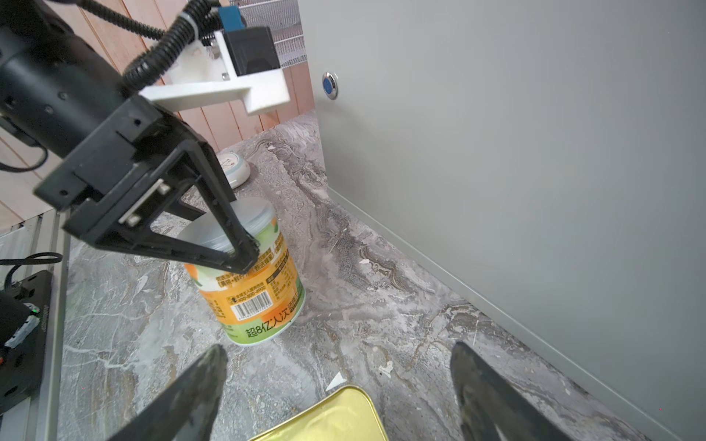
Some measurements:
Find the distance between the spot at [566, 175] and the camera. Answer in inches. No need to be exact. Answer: 6 in.
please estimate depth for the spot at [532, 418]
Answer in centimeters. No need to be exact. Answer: 6 cm.
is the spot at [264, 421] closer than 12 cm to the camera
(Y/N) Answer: N.
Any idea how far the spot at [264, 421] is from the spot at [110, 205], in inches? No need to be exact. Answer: 8 in.
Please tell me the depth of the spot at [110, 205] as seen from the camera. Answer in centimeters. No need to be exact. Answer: 11 cm.
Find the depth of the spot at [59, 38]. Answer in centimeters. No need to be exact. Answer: 13 cm.
